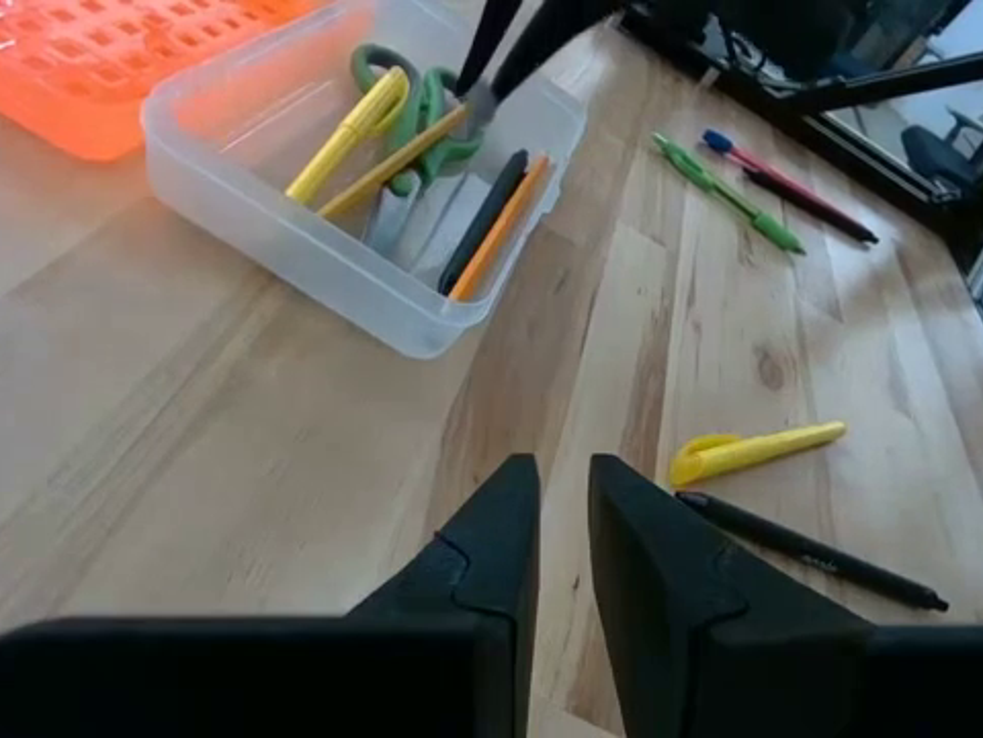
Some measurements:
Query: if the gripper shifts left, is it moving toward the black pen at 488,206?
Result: Yes
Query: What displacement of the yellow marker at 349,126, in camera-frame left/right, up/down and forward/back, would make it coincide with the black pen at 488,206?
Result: 2.4 in to the right; 1.1 in down; 1.1 in forward
